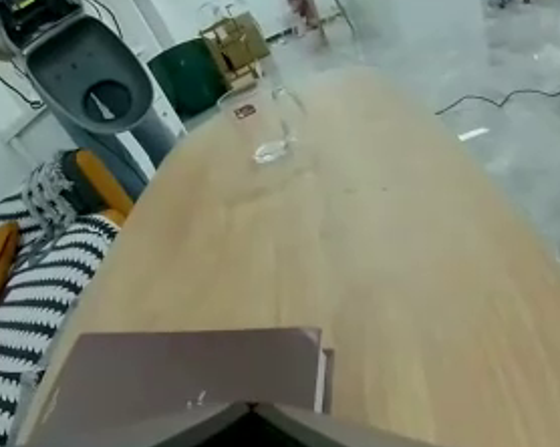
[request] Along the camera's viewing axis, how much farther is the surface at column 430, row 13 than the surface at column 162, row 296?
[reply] 168.7 cm.
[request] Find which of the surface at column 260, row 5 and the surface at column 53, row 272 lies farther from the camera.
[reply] The surface at column 260, row 5.
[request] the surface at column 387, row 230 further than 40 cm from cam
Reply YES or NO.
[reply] NO.
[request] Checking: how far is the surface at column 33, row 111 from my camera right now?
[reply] 106.5 cm.
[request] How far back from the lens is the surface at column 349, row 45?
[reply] 272.8 cm.
